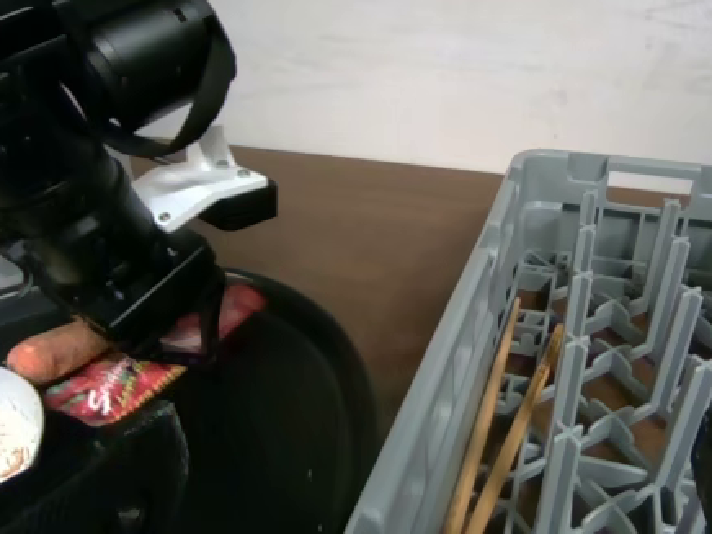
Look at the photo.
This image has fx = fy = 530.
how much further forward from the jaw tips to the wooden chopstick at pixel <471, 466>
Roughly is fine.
0.12 m.
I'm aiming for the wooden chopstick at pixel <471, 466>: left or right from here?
Right.
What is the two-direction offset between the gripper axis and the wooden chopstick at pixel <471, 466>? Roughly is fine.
0.02 m right; 0.14 m down.
